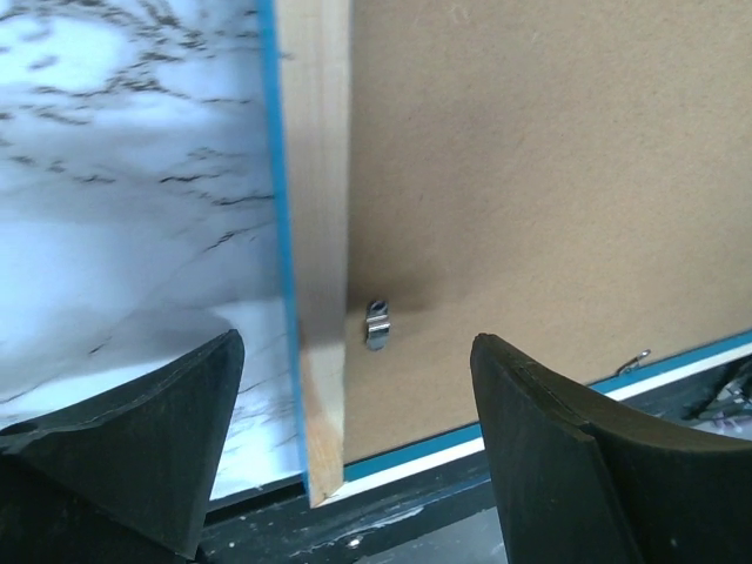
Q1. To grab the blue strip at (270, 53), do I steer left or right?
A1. left

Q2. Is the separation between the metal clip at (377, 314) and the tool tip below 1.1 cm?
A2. No.

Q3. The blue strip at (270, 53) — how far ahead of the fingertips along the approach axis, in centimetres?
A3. 2

